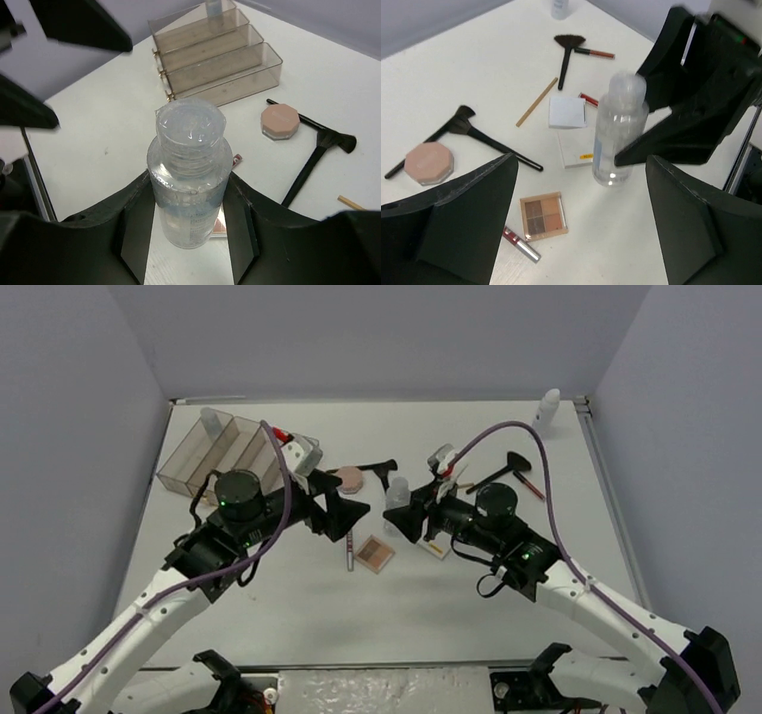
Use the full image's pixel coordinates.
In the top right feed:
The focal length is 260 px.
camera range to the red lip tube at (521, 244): 38 centimeters
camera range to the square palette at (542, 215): 42 centimeters
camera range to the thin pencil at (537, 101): 54 centimeters
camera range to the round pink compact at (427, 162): 40 centimeters
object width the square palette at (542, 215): 6 centimeters
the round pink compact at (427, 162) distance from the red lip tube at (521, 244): 19 centimeters
